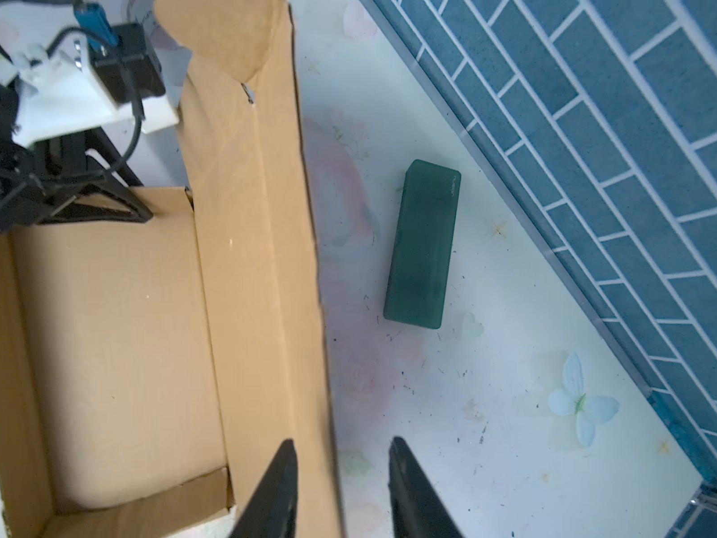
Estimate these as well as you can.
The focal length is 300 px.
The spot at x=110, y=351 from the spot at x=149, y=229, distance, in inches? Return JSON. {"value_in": 4.7}
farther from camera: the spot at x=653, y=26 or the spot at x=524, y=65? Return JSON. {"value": "spot at x=524, y=65"}
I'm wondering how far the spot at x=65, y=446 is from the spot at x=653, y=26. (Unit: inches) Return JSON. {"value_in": 24.9}
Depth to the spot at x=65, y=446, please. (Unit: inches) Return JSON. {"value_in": 10.6}
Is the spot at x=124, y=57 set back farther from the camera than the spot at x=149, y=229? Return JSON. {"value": false}
